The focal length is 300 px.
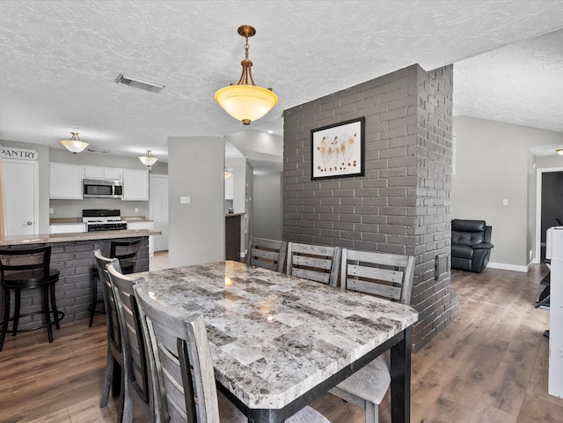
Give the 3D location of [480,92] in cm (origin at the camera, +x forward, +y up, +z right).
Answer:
(402, 161, 271)

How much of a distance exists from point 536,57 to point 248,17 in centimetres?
278

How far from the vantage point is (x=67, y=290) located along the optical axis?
3.04m

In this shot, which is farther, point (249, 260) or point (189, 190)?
point (189, 190)

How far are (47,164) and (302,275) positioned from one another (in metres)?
5.82

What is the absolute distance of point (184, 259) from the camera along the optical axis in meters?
4.80

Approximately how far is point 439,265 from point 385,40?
1.94 meters

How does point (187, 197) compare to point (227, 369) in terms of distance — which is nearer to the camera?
point (227, 369)

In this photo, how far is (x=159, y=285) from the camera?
5.55ft

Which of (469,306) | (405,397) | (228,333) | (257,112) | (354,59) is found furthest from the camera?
(469,306)

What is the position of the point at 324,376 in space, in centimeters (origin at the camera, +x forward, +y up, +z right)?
(85, -47, 12)

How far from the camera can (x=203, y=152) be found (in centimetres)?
484

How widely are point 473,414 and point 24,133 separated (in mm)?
6319

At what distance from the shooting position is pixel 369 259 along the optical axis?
176cm

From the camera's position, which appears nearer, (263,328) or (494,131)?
(263,328)

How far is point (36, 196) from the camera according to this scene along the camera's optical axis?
535cm

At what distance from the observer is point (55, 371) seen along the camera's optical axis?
2.13 meters

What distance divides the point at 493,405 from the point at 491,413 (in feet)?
0.32

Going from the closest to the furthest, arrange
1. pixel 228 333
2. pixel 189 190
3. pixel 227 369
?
1. pixel 227 369
2. pixel 228 333
3. pixel 189 190

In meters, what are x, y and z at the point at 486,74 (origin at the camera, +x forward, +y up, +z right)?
(3.34, 1.55, 2.31)

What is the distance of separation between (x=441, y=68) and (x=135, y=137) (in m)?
4.55

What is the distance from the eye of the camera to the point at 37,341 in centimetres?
260

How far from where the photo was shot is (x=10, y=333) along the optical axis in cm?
271
